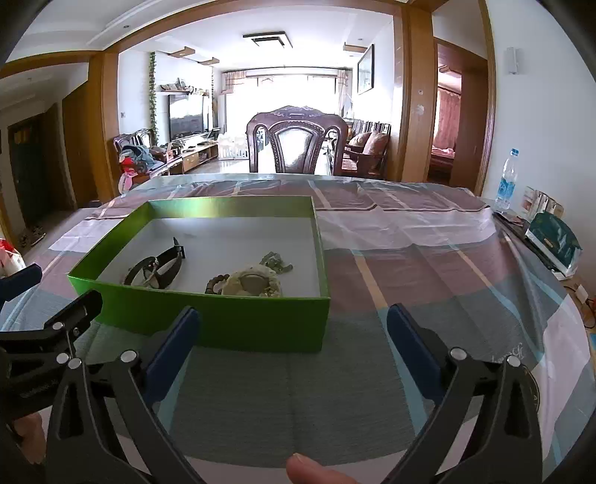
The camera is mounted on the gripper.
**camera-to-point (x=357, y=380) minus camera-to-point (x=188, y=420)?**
Approximately 1.6 in.

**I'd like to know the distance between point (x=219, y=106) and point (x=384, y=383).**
Approximately 245.5 in.

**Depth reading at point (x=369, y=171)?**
Approximately 97.1 in.

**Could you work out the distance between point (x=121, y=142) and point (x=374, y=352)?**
Approximately 138.2 in.

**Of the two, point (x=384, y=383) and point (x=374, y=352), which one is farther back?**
Point (x=374, y=352).

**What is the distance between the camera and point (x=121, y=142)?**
Approximately 88.2 in.

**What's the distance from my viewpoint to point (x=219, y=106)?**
Approximately 191.9 in.

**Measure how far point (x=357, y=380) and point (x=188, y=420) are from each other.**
Approximately 5.8 in.

